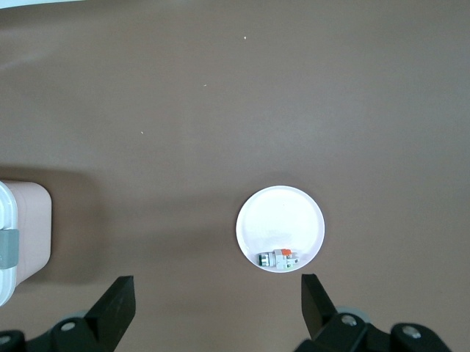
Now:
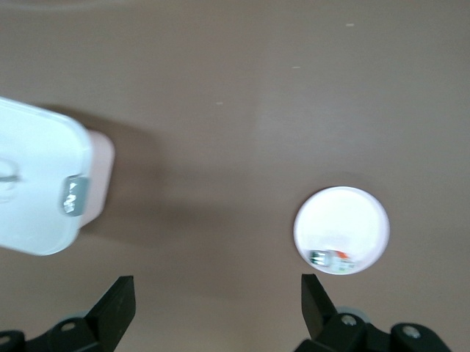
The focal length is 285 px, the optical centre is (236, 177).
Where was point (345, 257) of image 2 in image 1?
[290, 253]
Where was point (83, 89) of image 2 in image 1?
[11, 144]
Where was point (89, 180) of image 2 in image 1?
[16, 231]
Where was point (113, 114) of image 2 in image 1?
[44, 162]
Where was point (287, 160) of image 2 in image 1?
[216, 172]
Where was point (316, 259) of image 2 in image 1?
[263, 261]
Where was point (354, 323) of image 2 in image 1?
on the gripper
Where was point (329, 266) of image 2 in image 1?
[276, 265]
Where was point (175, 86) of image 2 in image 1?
[97, 124]
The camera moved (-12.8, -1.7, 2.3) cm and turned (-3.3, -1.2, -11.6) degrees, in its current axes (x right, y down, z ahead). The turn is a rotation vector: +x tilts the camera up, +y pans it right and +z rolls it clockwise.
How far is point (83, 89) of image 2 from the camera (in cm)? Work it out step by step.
In image 1: (11, 144)
Lens distortion: small
With the camera's turn undone = (11, 144) rotated by (3.3, 1.2, 11.6) degrees = (30, 84)
Disparity in x = 30 - 83 = -53 px
Pixels from centre = 30 - 236 = -206 px
Depth = (focal length × move right - pixels from centre × move ahead) / disparity = (285 × (-12.8) - (-206) × 2.3) / (-53) = (-3648 - (-473.8)) / (-53) = -3174.2 / (-53) = 59.9 cm
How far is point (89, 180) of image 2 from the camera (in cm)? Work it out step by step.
In image 1: (16, 231)
Lens distortion: small
With the camera's turn undone = (16, 231) rotated by (3.3, 1.2, 11.6) degrees = (22, 170)
Disparity in x = 22 - 89 = -67 px
Pixels from centre = 22 - 236 = -214 px
Depth = (focal length × move right - pixels from centre × move ahead) / disparity = (285 × (-12.8) - (-214) × 2.3) / (-67) = (-3648 - (-492.2)) / (-67) = -3155.8 / (-67) = 47.1 cm
